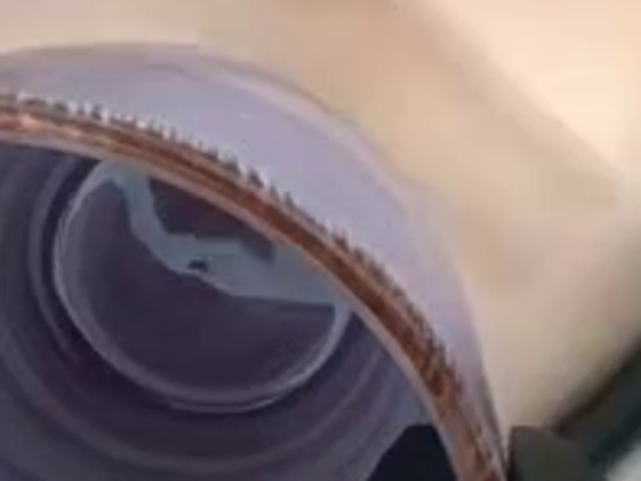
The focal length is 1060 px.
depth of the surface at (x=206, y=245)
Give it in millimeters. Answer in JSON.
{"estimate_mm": 156}

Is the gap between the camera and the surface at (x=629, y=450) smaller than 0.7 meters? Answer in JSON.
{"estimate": true}

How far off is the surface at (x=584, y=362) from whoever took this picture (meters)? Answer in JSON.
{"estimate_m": 0.32}

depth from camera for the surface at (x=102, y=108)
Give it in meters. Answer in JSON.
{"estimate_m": 0.09}

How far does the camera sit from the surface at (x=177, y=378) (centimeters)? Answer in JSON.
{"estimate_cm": 16}

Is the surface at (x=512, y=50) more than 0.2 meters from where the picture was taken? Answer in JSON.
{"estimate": true}

